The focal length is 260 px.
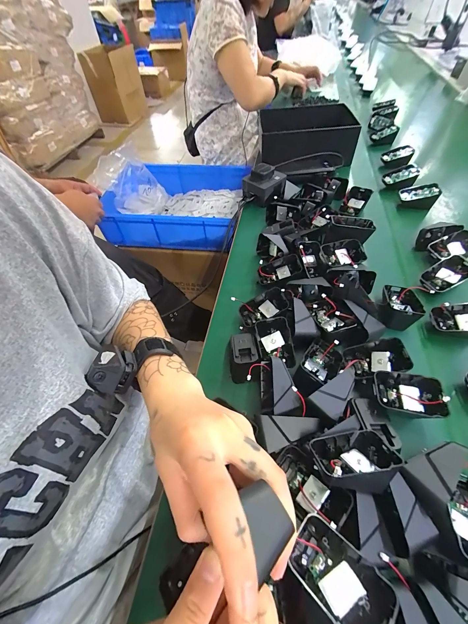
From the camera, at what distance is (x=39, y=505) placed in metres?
0.204

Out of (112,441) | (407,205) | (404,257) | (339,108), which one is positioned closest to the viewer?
(112,441)

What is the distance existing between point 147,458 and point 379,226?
63.7 centimetres

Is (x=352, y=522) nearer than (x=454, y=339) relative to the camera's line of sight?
Yes

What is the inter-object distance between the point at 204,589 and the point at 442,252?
0.544 m

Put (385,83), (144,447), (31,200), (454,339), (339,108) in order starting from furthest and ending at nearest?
(385,83)
(339,108)
(454,339)
(144,447)
(31,200)

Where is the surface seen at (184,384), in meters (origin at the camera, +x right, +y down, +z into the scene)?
(-0.048, 0.071, 0.247)

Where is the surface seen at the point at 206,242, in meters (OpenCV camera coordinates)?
(-0.102, -0.258, 0.954)

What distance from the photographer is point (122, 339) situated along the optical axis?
0.317 meters

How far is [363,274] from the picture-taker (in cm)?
38.6

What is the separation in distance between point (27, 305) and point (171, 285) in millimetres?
719

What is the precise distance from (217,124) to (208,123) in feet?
0.128

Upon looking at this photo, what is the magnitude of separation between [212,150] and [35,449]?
121.3 cm

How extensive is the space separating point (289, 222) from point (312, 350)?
0.262 m

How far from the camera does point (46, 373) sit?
20.2 cm

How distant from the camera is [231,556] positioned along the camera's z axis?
11.5 centimetres

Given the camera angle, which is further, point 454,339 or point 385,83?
point 385,83

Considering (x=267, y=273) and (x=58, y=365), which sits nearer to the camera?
(x=58, y=365)

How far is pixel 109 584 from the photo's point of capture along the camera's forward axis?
0.276 metres

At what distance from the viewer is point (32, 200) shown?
20.1cm

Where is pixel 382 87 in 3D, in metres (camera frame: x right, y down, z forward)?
(0.713, -1.076, 1.223)

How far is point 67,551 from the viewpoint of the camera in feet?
0.780

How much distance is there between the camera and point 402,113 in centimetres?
116.3
